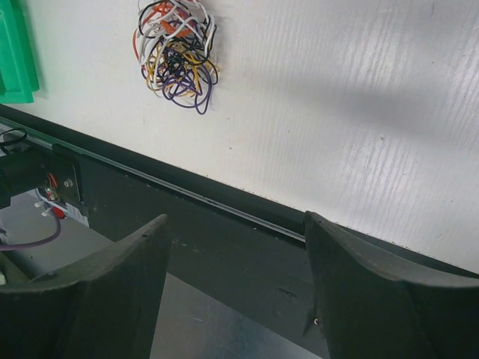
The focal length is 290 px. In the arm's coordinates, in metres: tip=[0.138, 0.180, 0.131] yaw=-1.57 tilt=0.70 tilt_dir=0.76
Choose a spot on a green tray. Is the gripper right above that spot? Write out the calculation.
Green tray: at (19, 81)
Spot straight below the gripper: (311, 155)
Offset right in the picture ≈ -0.381 m
Offset up in the picture ≈ 0.053 m
Picture right, in the arm's axes = (cos(yaw), sin(yaw)) = (cos(-1.57), sin(-1.57)) = (0.001, -1.000)
Picture up, in the arm's axes = (-sin(yaw), cos(yaw)) = (1.000, 0.001)
Move = offset right × picture right + offset up × picture up = -0.381 × (0.001, -1.000) + 0.053 × (1.000, 0.001) = (0.053, 0.381) m
Target = tip + move = (0.138, 0.180) + (0.053, 0.381) = (0.191, 0.561) m
Length of the move = √(0.053² + 0.381²) = 0.385 m
Lined up (within 0.02 m)? 0.385 ≥ 0.02, so no
